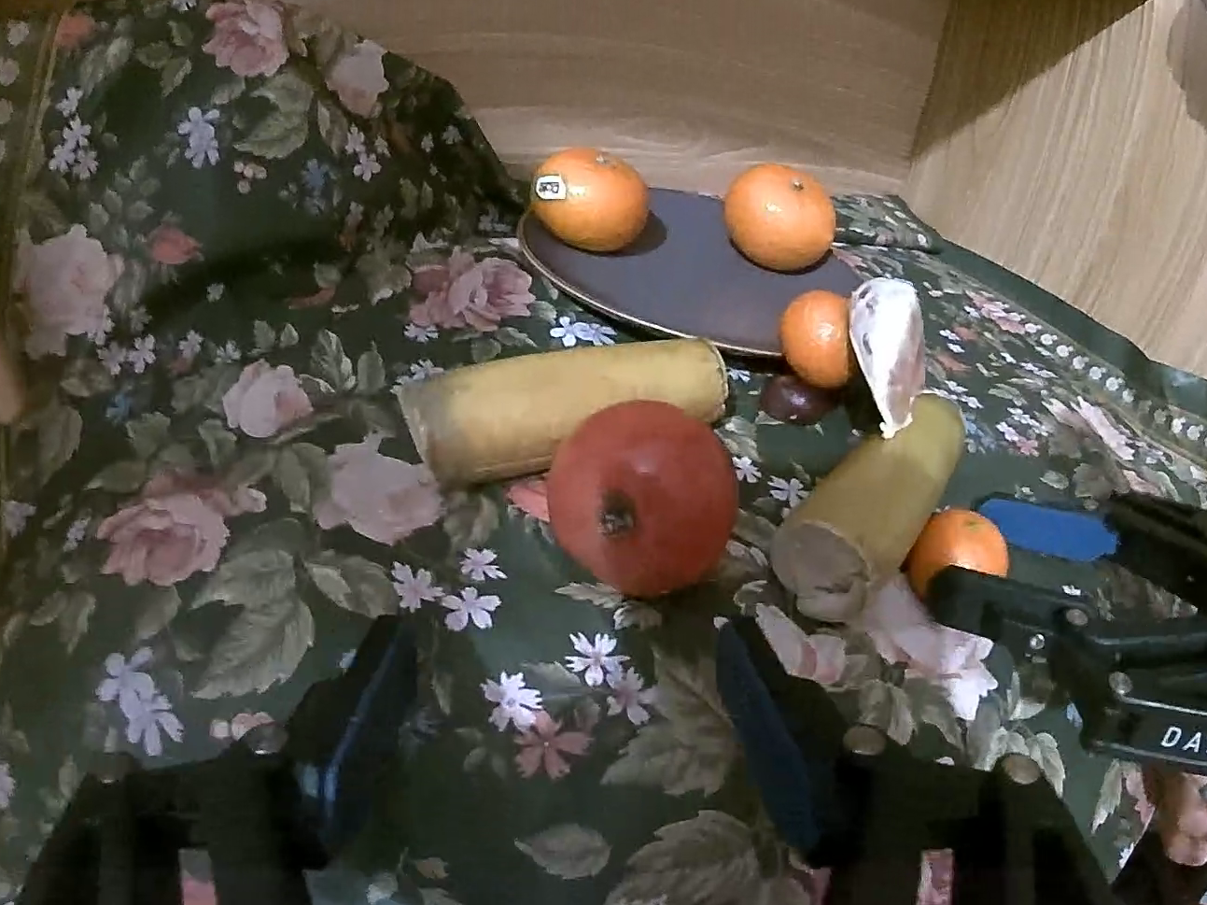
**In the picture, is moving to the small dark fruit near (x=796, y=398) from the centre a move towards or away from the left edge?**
Away from

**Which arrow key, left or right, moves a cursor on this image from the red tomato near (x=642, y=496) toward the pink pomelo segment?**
Right

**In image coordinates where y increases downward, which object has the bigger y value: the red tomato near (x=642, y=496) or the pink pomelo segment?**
The red tomato

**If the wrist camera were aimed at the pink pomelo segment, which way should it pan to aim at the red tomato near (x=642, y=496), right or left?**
Left

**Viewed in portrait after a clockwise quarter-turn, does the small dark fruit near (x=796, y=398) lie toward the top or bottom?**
Bottom

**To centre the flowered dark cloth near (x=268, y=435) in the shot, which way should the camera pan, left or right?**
Left

